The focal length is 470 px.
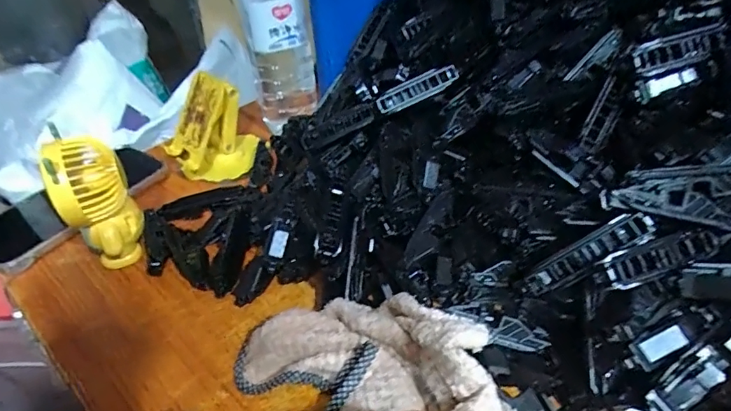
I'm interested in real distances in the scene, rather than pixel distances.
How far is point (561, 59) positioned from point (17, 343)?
65.9 cm

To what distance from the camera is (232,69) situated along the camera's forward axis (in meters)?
0.848

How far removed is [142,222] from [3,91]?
737mm

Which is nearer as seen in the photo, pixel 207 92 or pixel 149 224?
pixel 149 224

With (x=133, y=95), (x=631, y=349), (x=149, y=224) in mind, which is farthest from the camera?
(x=133, y=95)

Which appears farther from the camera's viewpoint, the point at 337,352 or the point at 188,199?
the point at 188,199

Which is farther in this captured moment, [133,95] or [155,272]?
[133,95]

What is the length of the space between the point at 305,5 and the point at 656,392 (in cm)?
42.5

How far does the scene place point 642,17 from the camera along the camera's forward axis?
0.335 metres

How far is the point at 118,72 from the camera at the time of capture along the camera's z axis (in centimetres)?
85.3

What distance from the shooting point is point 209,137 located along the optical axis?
0.489 metres

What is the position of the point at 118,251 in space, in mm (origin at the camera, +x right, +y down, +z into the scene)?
(-199, 37, 380)

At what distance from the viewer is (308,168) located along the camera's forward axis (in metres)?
0.411

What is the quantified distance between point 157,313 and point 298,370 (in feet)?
0.438

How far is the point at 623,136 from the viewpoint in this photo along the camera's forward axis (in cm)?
31.8

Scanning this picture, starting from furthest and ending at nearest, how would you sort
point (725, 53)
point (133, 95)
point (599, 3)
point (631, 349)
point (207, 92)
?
point (133, 95) > point (207, 92) > point (599, 3) > point (725, 53) > point (631, 349)

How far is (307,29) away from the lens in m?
0.486

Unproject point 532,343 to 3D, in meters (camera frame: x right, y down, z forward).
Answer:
(0.106, 0.088, 0.300)

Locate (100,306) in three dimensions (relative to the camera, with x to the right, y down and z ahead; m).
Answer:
(-0.207, 0.079, 0.368)

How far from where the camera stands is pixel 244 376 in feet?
0.999

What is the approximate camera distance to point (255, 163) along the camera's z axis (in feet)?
1.594

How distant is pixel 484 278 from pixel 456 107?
0.450ft

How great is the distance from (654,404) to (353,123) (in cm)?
30.2
